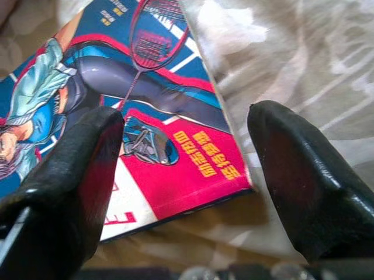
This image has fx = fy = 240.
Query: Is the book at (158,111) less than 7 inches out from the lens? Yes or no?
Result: Yes
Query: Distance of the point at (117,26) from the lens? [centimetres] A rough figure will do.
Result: Close to 15 centimetres.
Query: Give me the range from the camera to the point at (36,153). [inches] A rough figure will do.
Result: 6 inches from the camera.
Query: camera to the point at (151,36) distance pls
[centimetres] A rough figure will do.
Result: About 13 centimetres from the camera.
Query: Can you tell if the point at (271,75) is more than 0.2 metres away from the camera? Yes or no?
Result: No
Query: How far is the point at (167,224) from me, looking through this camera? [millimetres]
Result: Maybe 119 millimetres.
